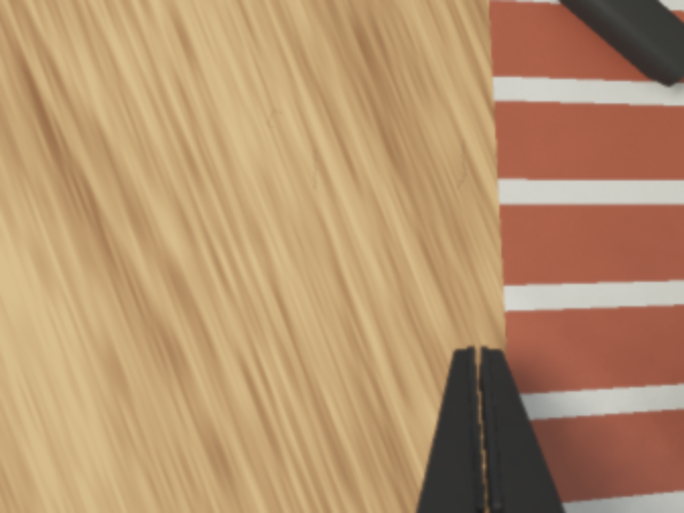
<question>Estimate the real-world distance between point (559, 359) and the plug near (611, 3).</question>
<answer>9.5 cm</answer>
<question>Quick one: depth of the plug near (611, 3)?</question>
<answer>19.9 cm</answer>
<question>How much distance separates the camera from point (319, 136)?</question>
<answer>19.8 cm</answer>
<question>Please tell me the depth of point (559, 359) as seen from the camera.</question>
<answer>20.0 cm</answer>
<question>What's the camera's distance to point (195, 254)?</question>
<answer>19.2 cm</answer>
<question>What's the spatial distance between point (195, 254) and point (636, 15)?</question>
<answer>12.9 cm</answer>
